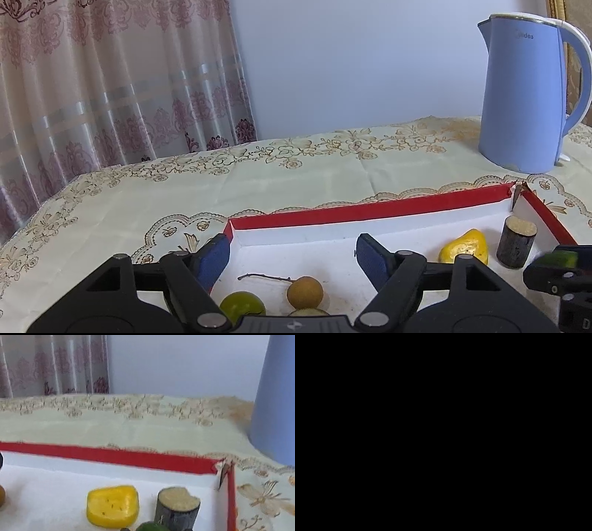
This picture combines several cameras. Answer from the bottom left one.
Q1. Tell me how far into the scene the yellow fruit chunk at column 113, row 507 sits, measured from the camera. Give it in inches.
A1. 8.5 in.

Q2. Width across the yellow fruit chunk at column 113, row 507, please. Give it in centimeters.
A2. 4.8 cm.

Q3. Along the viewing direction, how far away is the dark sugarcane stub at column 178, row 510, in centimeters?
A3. 19.3 cm.

